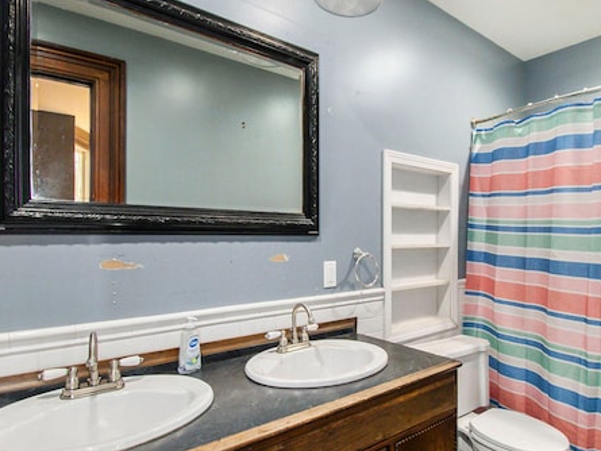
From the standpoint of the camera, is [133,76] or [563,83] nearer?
[133,76]

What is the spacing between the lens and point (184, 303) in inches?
53.3

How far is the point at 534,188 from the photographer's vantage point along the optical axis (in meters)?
1.94

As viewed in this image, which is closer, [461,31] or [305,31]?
[305,31]

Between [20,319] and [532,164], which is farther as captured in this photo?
[532,164]

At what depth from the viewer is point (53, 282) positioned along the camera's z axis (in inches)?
45.8

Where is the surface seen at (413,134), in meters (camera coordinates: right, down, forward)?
(0.65, -0.51, 2.08)

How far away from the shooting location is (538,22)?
2330 millimetres

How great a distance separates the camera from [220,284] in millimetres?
1430

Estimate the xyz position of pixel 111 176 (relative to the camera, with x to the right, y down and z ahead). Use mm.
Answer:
(-591, -152, 1270)

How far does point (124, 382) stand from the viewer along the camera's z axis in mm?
1114

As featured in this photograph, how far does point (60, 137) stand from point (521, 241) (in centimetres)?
212

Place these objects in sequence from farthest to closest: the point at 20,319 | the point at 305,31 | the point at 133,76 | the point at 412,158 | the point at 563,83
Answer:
the point at 563,83 → the point at 412,158 → the point at 305,31 → the point at 133,76 → the point at 20,319

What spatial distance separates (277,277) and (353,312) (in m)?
0.45

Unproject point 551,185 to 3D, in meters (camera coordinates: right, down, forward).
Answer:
(1.34, -0.21, 1.86)

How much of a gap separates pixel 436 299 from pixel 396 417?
133cm

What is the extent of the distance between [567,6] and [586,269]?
1.62 metres

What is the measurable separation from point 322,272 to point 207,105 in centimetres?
82

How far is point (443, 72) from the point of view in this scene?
226cm

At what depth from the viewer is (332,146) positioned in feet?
5.71

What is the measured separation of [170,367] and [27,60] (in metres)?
1.00

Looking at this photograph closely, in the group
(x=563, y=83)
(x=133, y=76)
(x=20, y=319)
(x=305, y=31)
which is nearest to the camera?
(x=20, y=319)

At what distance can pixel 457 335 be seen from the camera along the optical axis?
2193mm
